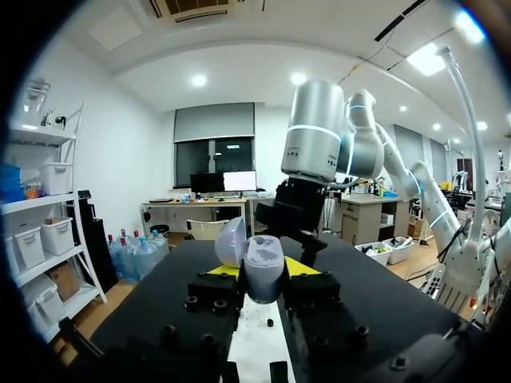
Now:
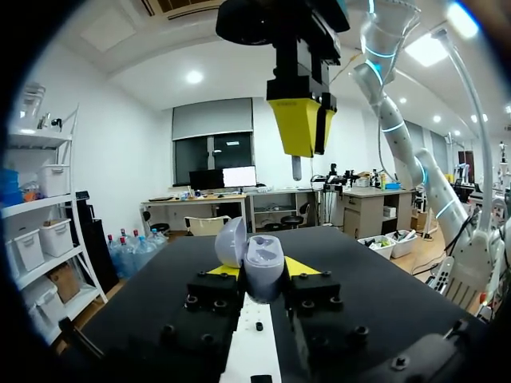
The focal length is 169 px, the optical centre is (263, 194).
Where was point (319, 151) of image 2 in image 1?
moved
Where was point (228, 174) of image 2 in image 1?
[229, 178]
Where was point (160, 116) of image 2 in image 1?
[163, 117]
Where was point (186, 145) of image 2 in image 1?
[187, 148]
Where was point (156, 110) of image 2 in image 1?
[158, 112]
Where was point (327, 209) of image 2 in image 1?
[326, 215]
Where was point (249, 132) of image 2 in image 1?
[250, 136]
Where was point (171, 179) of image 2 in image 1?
[171, 181]
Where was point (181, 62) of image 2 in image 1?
[186, 65]
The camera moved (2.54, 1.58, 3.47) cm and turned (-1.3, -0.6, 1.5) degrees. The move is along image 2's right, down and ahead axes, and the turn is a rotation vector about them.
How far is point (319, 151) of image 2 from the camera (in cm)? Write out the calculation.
Match in image 1: it moved, so can't triangulate
Depth ≈ 11.4 cm
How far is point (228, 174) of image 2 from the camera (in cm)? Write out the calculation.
Match in image 1: (229, 178)
Lens distortion: small
With the camera's turn undone = (229, 178) rotated by (1.3, 0.6, -1.5) degrees = (230, 175)
Shift in x = 230 - 228 = 2 px, too small to triangulate
Depth ≈ 262.5 cm
